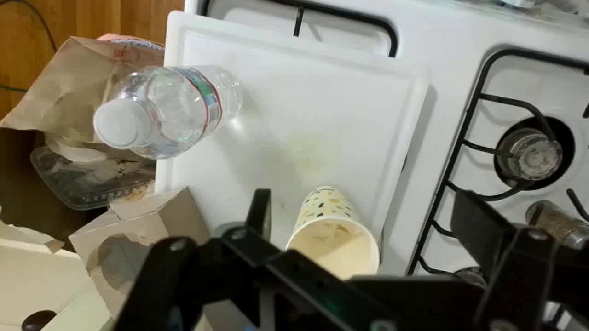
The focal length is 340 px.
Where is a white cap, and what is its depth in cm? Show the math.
Location: (121, 116)
Edge pixels: (115, 99), (129, 147)
Apparent size = √((129 − 115)² + (147 − 99)²) = 50 px
Physical size ≈ 2.8 cm
Depth = focal length × physical size / apparent size = 340 × 2.8 / 50 = 19.0 cm
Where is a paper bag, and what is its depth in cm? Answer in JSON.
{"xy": [90, 63], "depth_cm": 64.6}
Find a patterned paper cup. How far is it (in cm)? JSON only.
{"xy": [330, 238], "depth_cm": 40.4}
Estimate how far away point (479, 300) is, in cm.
8.6
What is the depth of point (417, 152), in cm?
43.0
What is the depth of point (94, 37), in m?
1.34
